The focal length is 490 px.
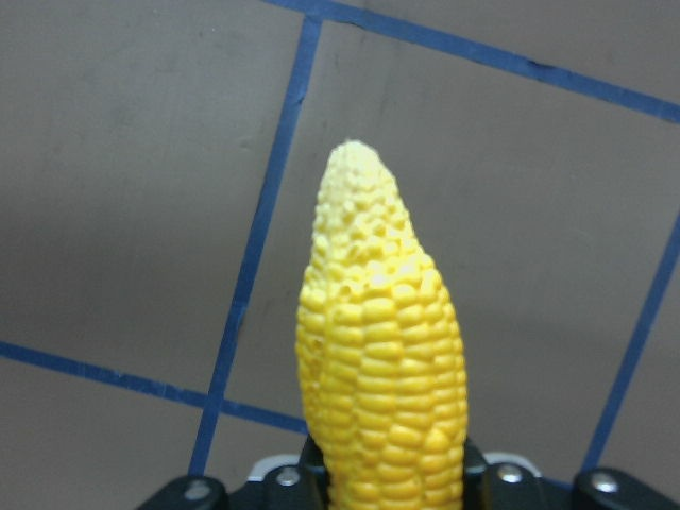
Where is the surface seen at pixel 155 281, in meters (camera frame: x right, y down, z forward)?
(-0.111, 0.016, 0.288)

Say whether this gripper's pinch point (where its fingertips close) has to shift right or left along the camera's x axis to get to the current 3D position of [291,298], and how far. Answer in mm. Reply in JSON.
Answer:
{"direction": "left", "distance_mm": 43}

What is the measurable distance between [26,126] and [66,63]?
0.043m

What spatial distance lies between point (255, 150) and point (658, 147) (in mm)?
228

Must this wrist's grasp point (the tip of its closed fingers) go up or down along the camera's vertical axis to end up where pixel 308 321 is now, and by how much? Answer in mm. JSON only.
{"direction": "up", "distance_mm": 42}

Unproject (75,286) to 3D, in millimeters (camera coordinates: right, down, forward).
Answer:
(-158, 19, 288)

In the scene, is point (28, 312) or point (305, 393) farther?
point (28, 312)

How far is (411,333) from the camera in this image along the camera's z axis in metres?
0.110

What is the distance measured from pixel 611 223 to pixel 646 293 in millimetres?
48

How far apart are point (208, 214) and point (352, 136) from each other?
93 millimetres

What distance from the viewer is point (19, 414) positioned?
0.300m

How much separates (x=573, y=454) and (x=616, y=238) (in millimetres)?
136

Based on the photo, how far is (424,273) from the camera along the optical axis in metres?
0.115

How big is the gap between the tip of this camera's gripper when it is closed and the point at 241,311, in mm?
151

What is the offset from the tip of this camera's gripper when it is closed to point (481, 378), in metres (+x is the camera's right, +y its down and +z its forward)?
(0.071, 0.017, 0.137)

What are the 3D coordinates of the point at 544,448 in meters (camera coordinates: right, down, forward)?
(0.124, 0.121, 0.304)

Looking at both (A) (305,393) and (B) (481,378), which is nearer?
(A) (305,393)

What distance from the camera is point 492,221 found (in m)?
0.283

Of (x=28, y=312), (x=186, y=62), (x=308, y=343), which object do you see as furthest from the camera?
(x=28, y=312)

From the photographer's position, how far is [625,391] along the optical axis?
299mm

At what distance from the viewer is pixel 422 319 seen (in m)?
0.111

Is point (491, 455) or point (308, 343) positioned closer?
point (308, 343)

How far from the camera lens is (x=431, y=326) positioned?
0.370ft

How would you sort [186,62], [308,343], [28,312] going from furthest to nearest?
[28,312]
[186,62]
[308,343]

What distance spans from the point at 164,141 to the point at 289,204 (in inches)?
3.08

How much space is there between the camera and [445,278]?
288mm

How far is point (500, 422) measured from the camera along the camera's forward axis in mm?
301
